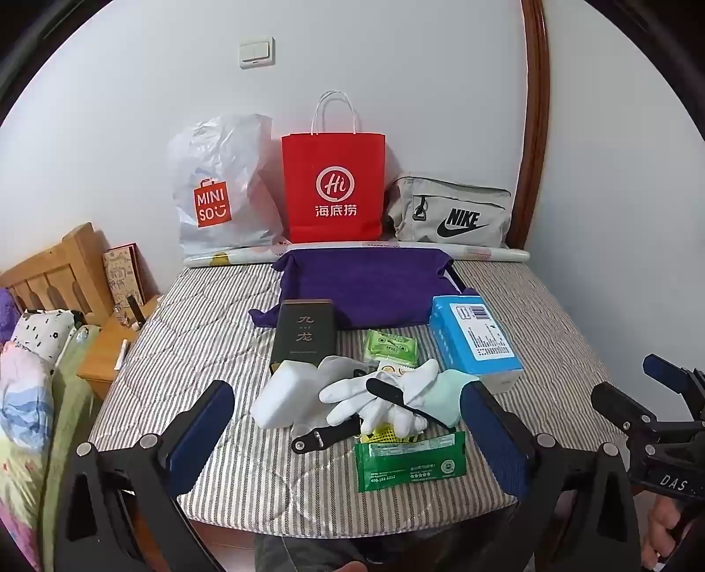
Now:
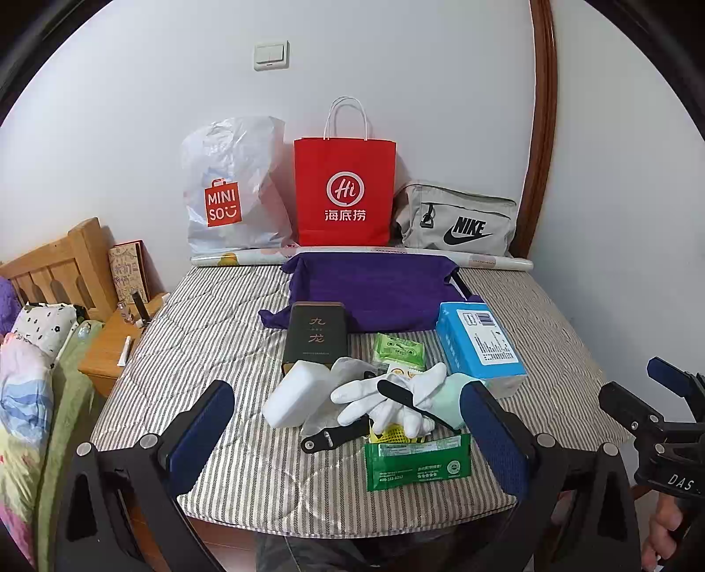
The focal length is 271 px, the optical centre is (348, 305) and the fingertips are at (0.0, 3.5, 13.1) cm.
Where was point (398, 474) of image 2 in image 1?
[390, 474]
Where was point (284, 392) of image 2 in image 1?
[271, 392]
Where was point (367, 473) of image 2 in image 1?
[357, 473]
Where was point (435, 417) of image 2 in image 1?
[428, 415]
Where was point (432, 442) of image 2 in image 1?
[424, 441]
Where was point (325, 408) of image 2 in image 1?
[314, 407]
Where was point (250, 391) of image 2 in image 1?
[241, 392]
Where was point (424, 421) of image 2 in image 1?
[416, 419]
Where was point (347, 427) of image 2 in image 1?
[337, 427]
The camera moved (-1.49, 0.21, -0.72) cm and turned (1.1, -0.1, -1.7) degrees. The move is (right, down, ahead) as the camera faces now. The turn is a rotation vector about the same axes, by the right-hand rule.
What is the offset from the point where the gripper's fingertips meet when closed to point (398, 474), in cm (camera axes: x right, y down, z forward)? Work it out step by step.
Match in image 1: (390, 474)
Lens distortion: too large to triangulate
Depth by eye: about 24.6 cm
Right of the camera: about 5.4 cm
Down from the camera: about 18.1 cm
From the fingertips = (right, down, depth) - fingertips = (5.4, 18.1, 24.6) - (0.0, 3.5, 13.1) = (5.4, 14.6, 11.5) cm
If I closed now, would that point be between the fingertips? no
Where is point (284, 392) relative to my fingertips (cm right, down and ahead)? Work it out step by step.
Match in image 1: (271, 392)
Lens distortion: too large to triangulate
Depth by eye: about 26.5 cm
Right of the camera: about -6.6 cm
Down from the camera: about 9.0 cm
From the fingertips = (right, down, depth) - fingertips = (-6.6, 9.0, 26.5) - (0.0, 3.5, 13.1) = (-6.6, 5.5, 13.4) cm
If I closed now, would that point be between the fingertips? no
